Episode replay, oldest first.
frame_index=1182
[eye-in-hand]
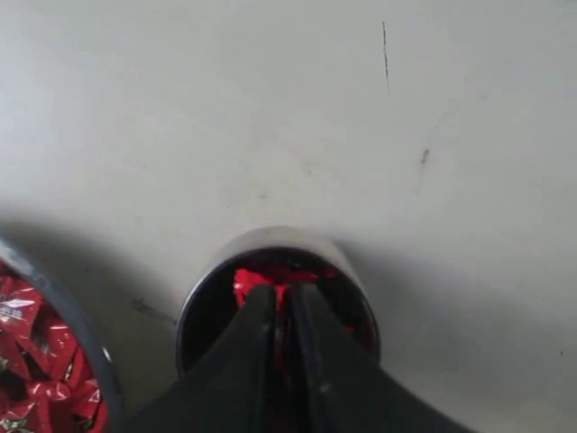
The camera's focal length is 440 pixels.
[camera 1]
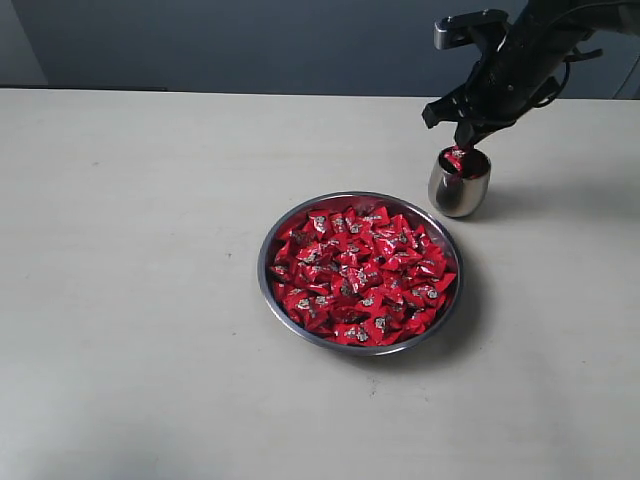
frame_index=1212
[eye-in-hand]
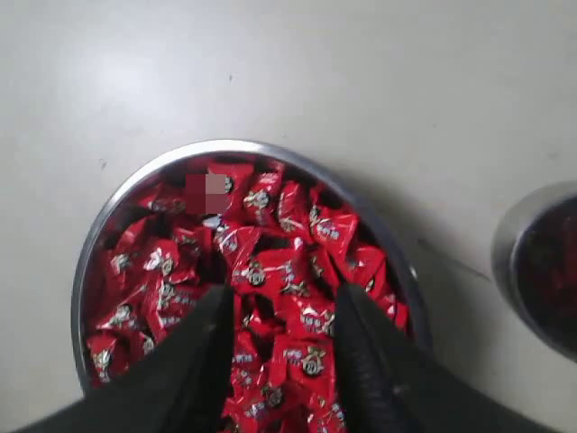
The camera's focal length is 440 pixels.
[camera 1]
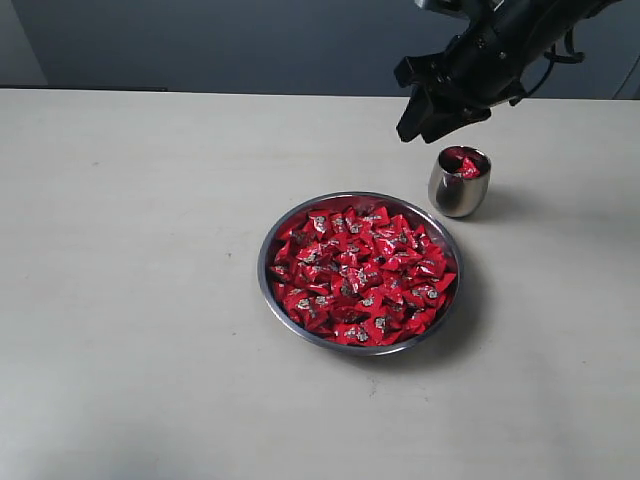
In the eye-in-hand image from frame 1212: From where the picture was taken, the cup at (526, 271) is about 0.17 m away.
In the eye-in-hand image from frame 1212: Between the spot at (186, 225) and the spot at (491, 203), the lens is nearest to the spot at (491, 203).
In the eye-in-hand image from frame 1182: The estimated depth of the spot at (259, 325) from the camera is 0.09 m.
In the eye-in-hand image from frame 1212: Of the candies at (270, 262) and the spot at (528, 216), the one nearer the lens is the spot at (528, 216).
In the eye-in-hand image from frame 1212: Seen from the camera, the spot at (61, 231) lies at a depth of 0.35 m.
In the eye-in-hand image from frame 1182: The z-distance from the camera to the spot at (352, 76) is 0.22 m.
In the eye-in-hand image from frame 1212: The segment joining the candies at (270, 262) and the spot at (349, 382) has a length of 0.16 m.
